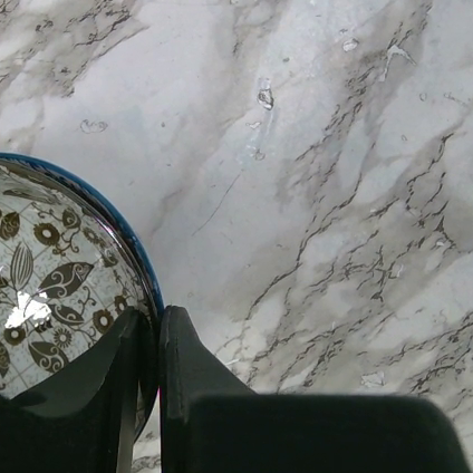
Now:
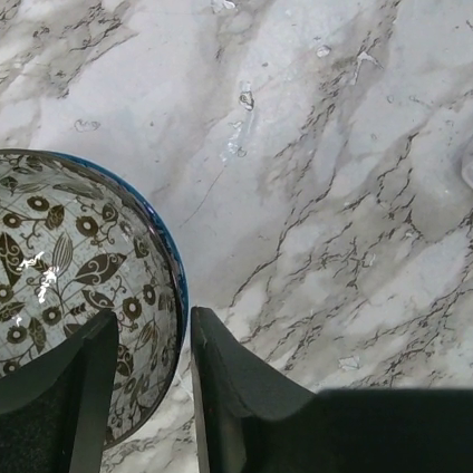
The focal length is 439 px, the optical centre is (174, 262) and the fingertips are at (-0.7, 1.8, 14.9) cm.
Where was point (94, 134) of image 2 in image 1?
[101, 135]
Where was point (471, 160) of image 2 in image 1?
out of view
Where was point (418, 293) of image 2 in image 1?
[449, 307]
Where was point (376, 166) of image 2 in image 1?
[406, 170]
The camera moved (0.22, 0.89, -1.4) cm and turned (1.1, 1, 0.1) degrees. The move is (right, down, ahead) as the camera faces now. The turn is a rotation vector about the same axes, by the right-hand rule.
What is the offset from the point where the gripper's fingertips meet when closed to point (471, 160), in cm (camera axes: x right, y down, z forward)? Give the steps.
In image 1: out of view, so can't triangulate
Estimated depth ≈ 20.5 cm
Right of the camera ≈ 14.1 cm
Down from the camera ≈ -4.9 cm
From the fingertips = (right, down, depth) - fingertips = (14.1, -4.9, 20.5) - (-0.7, 1.8, 14.9) = (14.8, -6.7, 5.6) cm
Between the fingers? no
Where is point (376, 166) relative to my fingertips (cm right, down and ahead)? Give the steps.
In image 1: (406, 170)
Lens distortion: small
Without the rotation = (406, 170) rotated by (-1.1, -1, -0.1) degrees = (395, 179)
Shift in x = 395 - 376 = 19 px
Pixels from centre = 395 - 174 = 221 px
Depth = (focal length · move right - pixels from centre · move ahead) / shift = (439 · 0.22 - 221 · (-1.4)) / 19 = (96.58 - (-309.4)) / 19 = 405.98 / 19 = 21.4 cm
Right of the camera = (x - centre x) · depth / focal length = (376 - 174) · 21.4 / 439 = 9.8 cm
Down from the camera = (y - centre y) · depth / focal length = (166 - 262) · 21.4 / 439 = -4.7 cm
From the fingertips = (right, down, depth) - fingertips = (9.8, -4.7, 21.4) - (-0.7, 1.8, 14.9) = (10.5, -6.5, 6.5) cm
Between the fingers? no
